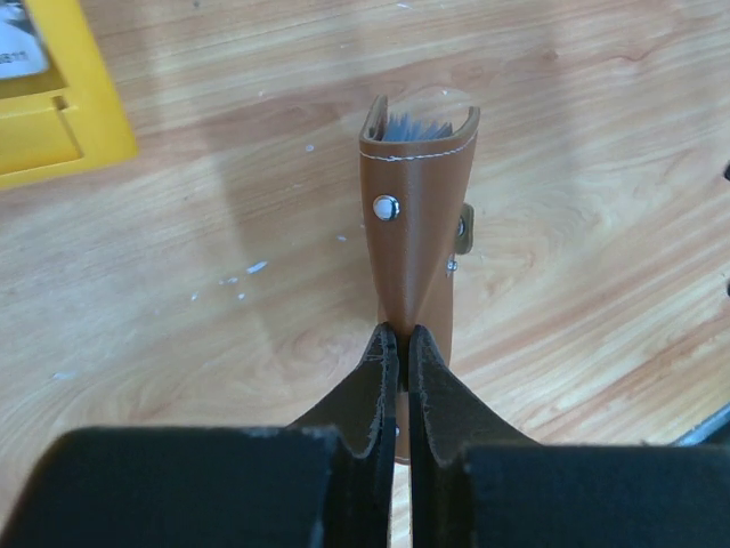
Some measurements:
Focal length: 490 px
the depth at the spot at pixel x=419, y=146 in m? 0.117 m
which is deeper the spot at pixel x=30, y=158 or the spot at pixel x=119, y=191 the spot at pixel x=119, y=191
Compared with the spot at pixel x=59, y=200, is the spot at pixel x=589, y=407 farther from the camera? yes
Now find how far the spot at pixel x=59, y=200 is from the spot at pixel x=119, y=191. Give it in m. 0.019 m
